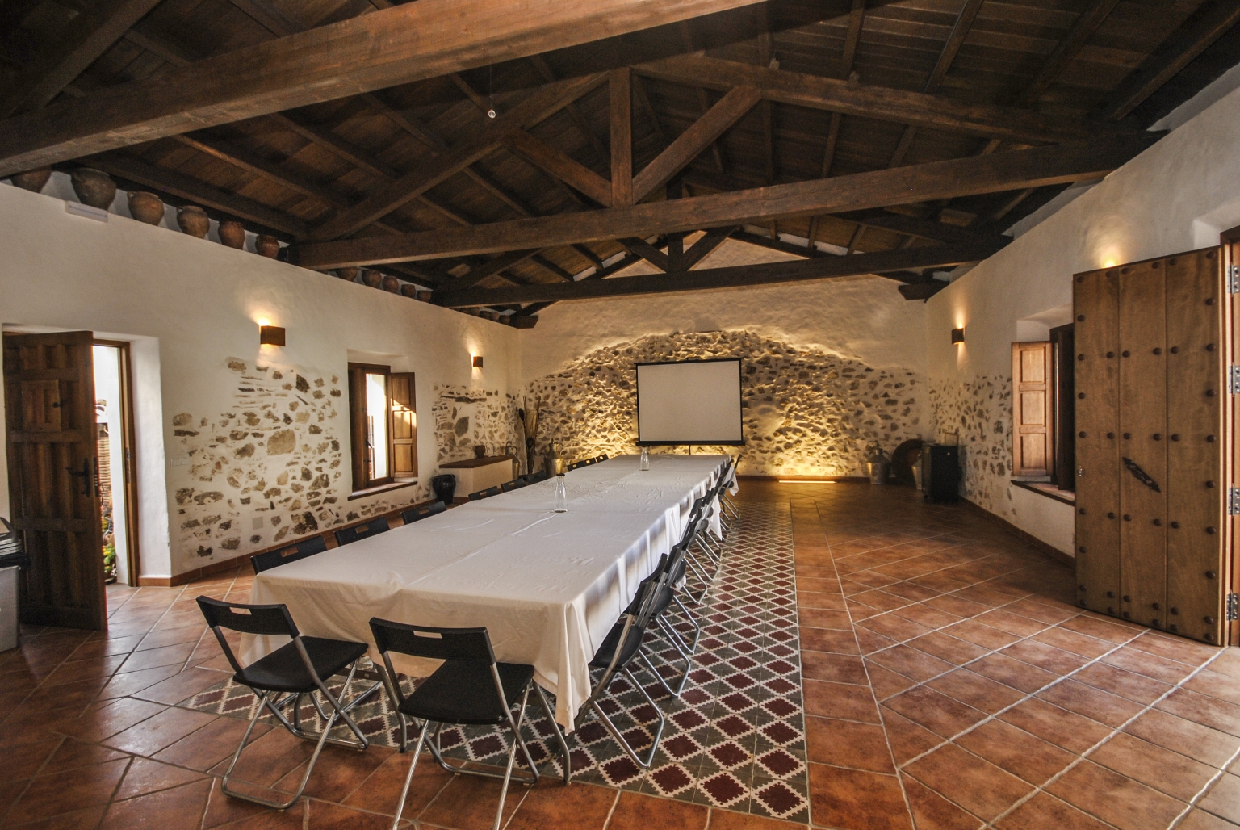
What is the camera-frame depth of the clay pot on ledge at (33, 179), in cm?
354.7
